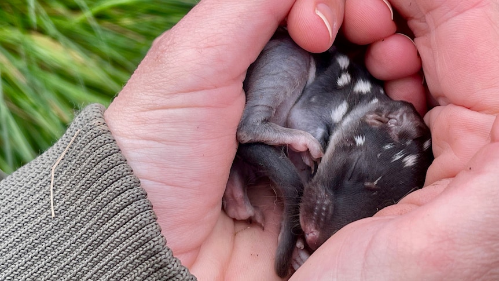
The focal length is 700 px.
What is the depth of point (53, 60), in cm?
23.6
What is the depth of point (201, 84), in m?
0.192
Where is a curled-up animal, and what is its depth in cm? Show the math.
Location: (322, 145)
Endpoints: (284, 30), (338, 229)
Apparent size = √((338 - 284)² + (229 - 30)²) = 206 px
Real size ≈ 6.0 cm
Distance from the camera = focal length × real size / apparent size = 700 × 6.0 / 206 = 20.4 cm
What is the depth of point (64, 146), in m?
0.190
